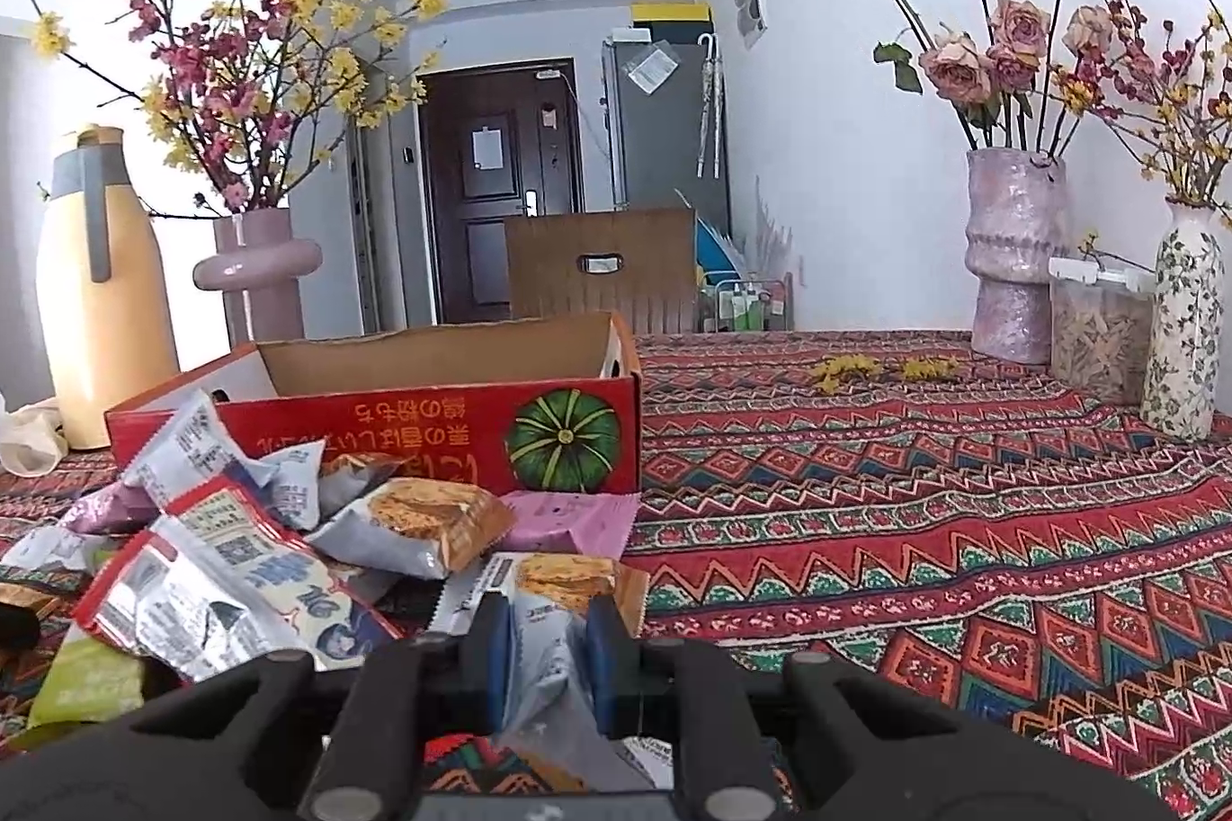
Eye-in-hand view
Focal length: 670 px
<question>Next: the box at (527, 401) or the cracker packet at (417, 527), which is closer to the camera?</question>
<answer>the cracker packet</answer>
<question>The cracker packet at (417, 527): how long?</question>
<answer>approximately 0.062 meters</answer>
